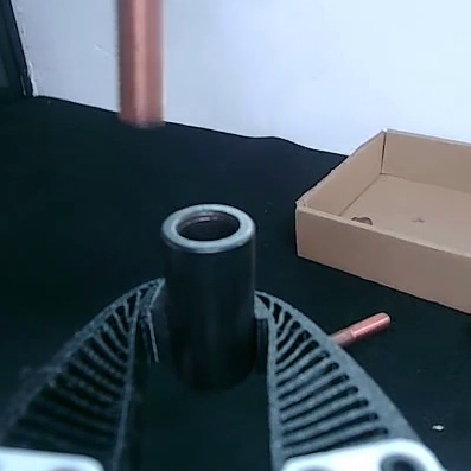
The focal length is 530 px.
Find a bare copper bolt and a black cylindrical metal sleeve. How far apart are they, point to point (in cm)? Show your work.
Bare copper bolt: at (377, 322), depth ≈ 31.3 cm
Black cylindrical metal sleeve: at (209, 348), depth ≈ 11.6 cm
Gap in the image plane ≈ 9.3 cm
Depth gap = 31.3 - 11.6 = 19.7 cm
Straight-line distance = √(gap in the image plane² + depth gap²) = √(9.3² + 19.7²) = 21.8 cm
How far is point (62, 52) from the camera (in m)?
0.666
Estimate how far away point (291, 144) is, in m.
0.561
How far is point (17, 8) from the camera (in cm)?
67.5
